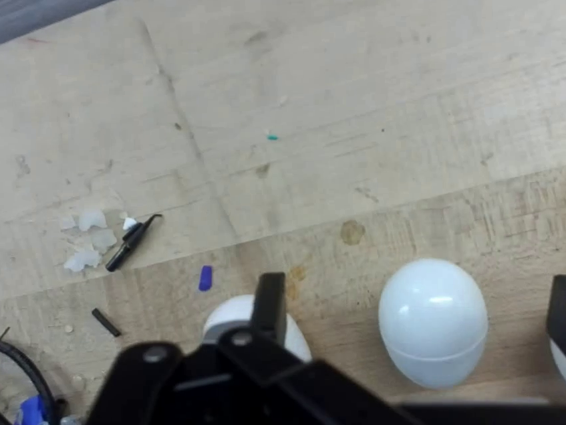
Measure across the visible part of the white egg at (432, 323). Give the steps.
Physical span ≈ 4.3 cm
Opposite edges: (381, 339), (486, 307)
Span in pixels = √((486 − 381)² + (339 − 307)²) = 110 px
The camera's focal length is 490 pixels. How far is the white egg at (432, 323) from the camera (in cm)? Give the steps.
Depth = focal length × physical span ÷ span in pixels = 490 × 4.3 ÷ 110 = 19.2 cm
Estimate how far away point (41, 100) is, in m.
0.268
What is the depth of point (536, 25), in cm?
21.3
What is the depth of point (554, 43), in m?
0.213
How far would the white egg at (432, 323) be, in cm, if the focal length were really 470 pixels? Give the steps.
Depth = focal length × physical span ÷ span in pixels = 470 × 4.3 ÷ 110 = 18.4 cm
